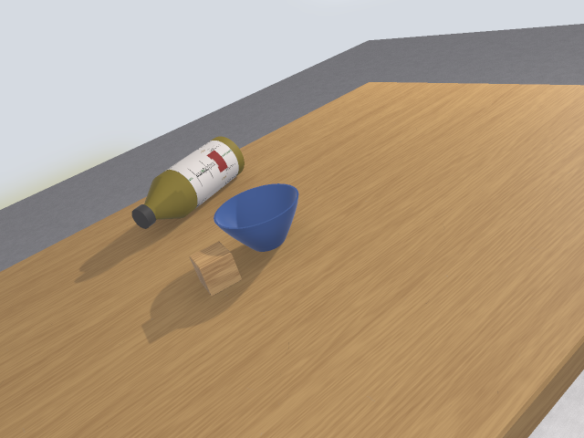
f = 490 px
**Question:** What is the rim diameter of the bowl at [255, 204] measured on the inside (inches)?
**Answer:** 3.7

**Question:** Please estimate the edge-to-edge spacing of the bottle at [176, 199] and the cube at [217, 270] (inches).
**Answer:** 5.9

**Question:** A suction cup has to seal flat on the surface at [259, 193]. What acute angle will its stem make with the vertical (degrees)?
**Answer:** 65

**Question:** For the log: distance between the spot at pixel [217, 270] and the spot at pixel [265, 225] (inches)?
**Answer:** 2.6

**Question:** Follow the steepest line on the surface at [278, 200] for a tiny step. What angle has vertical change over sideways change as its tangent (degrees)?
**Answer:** 60

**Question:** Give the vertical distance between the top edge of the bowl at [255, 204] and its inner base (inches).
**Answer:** 1.8

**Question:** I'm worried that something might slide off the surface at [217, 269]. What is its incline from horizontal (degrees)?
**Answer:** 90

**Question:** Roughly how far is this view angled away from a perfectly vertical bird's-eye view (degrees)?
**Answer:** 63

